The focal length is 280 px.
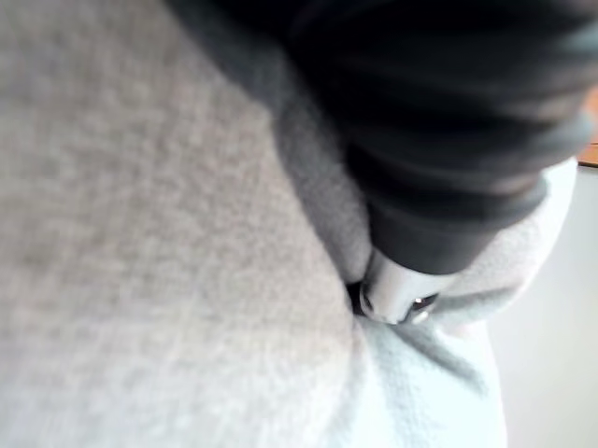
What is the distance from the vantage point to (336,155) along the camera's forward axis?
0.238 feet

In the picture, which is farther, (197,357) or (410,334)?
(410,334)

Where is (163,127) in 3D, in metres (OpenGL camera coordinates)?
(-0.027, 0.020, -0.053)

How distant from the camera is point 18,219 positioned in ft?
0.134

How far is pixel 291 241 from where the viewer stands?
72 mm

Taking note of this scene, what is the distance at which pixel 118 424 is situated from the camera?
4.4cm

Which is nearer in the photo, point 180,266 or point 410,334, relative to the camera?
point 180,266

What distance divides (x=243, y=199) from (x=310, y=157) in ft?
0.067

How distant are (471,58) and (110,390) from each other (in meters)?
0.076

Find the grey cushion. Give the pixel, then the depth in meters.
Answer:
(140, 234), 0.052 meters

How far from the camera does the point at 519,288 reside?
0.296ft

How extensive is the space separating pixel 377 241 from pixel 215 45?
0.058 meters

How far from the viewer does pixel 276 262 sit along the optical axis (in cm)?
7.0

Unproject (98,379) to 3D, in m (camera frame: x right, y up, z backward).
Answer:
(-0.033, -0.023, -0.044)

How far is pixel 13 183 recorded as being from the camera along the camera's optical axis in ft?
0.132

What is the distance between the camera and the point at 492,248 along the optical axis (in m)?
0.082

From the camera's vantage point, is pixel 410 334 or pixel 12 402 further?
pixel 410 334

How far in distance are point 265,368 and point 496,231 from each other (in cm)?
6.3
